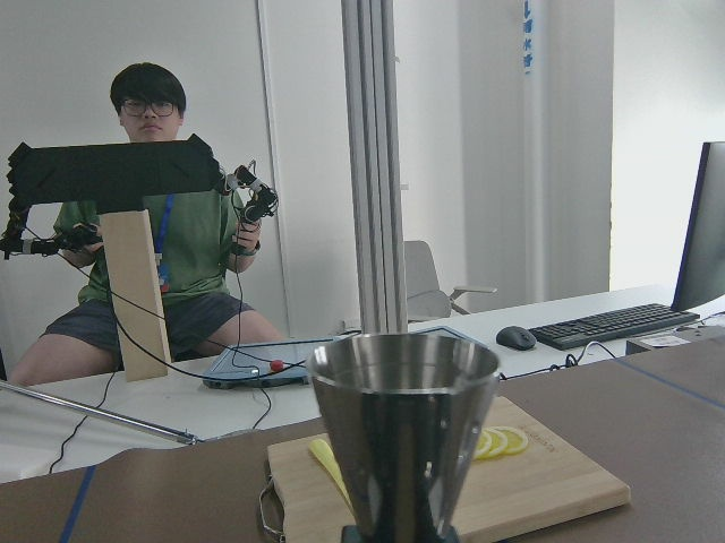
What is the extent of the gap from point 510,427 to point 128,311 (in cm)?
92.8

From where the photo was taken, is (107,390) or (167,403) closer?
(167,403)

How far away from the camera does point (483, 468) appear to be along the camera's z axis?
56.6cm

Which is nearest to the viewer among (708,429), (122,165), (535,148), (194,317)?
(708,429)

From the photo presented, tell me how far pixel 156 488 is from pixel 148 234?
0.755m

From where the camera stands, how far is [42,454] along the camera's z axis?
885mm

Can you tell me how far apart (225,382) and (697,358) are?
2.939ft

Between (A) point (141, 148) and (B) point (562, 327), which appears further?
(B) point (562, 327)

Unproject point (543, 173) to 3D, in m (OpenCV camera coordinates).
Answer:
(0.899, -0.505, 2.631)

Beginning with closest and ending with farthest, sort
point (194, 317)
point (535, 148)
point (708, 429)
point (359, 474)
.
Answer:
point (359, 474)
point (708, 429)
point (194, 317)
point (535, 148)

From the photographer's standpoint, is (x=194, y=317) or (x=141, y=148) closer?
(x=141, y=148)

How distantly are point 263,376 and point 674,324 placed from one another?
102.8 cm

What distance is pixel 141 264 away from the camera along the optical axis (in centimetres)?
121.7

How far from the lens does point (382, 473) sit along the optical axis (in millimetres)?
137

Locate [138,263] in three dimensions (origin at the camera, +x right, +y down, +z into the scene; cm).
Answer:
(-51.7, -2.7, 121.5)

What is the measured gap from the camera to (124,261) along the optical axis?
1.205 m

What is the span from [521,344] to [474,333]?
16.6 centimetres

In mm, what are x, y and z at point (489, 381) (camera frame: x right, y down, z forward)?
(34, 29, 143)

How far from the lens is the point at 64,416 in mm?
1065

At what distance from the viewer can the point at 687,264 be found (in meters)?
0.976

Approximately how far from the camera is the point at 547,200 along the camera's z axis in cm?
265.4

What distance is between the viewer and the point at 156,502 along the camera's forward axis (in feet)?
1.888

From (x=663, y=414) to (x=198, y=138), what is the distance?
1054mm
